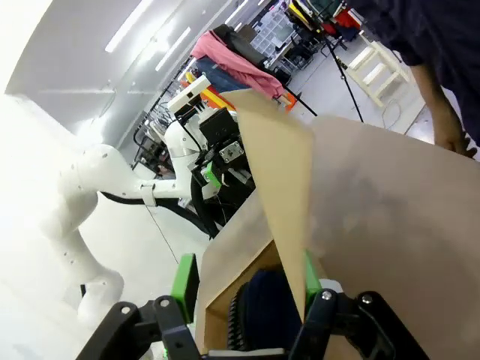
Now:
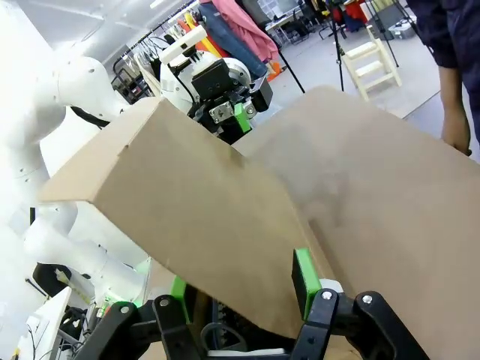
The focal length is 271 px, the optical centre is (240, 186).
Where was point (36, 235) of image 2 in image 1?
[87, 308]
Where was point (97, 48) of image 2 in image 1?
[117, 120]
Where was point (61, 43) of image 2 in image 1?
[80, 122]
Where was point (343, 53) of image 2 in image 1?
[345, 67]
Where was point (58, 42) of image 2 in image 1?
[77, 122]
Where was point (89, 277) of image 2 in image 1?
hidden
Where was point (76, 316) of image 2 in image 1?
out of view
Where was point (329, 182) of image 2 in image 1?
[332, 215]
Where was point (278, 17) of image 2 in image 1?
[279, 47]
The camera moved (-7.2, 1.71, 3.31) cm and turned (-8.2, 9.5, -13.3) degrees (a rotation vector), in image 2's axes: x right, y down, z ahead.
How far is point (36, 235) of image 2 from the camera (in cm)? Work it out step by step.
Match in image 1: (87, 308)
Lens distortion: too large to triangulate
Estimated depth ≈ 57.4 cm
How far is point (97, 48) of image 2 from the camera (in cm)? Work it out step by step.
Match in image 1: (117, 120)
Lens distortion: too large to triangulate
Estimated depth ≈ 395.9 cm
